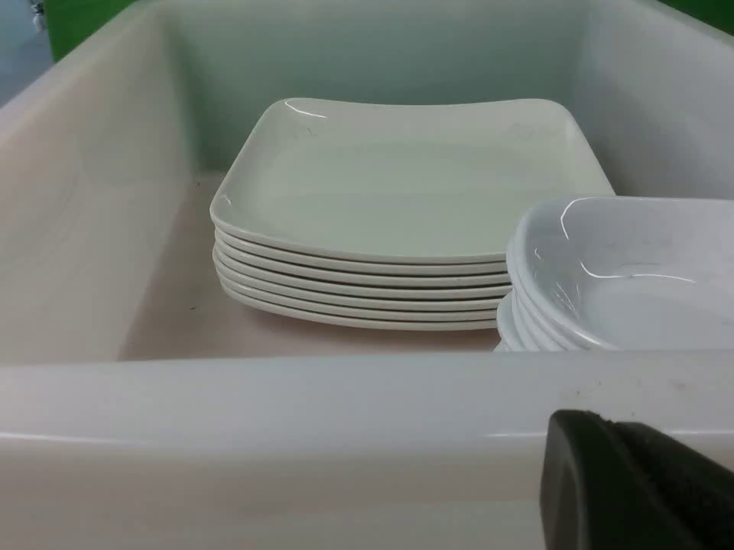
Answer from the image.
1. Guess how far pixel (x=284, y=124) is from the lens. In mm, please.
about 504 mm
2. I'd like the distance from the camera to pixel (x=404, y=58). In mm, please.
about 571 mm
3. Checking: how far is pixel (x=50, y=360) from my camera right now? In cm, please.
about 31 cm
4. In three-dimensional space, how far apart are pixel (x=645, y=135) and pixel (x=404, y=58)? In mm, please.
about 201 mm
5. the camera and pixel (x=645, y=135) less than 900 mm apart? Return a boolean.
true
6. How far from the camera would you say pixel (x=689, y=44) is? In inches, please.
about 17 in
